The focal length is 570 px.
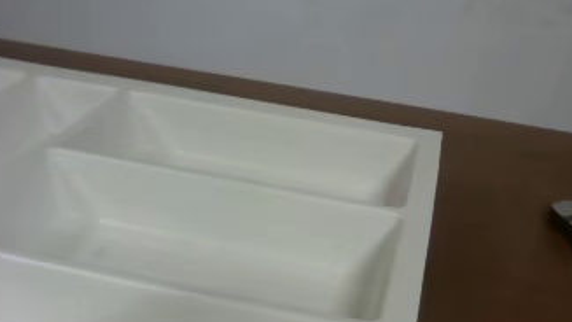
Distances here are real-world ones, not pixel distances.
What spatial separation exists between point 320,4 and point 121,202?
1.003 ft

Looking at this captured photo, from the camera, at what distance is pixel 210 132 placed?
0.483 metres

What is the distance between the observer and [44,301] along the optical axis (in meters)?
0.310

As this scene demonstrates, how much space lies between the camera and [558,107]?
572 mm

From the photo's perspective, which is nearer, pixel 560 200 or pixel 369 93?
pixel 560 200

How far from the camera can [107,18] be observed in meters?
0.675

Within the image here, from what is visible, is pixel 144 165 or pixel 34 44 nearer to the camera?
pixel 144 165

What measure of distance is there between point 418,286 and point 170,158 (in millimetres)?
275

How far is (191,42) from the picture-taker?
660mm

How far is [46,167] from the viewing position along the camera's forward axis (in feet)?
1.337

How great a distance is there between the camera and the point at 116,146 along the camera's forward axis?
47.6 centimetres

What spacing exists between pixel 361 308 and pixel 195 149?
0.219 metres

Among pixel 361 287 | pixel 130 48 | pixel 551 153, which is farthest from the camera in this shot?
pixel 130 48

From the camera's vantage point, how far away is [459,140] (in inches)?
21.68

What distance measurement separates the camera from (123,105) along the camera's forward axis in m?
0.486

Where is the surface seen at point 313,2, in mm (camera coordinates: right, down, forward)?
(31, -167, 599)

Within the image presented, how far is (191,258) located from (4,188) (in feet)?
0.399

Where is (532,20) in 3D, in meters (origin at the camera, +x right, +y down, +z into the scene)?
(0.250, -0.143, 0.542)

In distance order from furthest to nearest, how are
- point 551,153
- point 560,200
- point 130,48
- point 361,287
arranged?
1. point 130,48
2. point 551,153
3. point 560,200
4. point 361,287

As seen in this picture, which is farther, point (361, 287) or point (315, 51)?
point (315, 51)

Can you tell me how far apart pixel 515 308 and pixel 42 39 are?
60.7 cm

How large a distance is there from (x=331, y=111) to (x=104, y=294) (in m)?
0.350

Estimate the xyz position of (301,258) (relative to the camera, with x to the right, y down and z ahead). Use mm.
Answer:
(12, 64, 378)
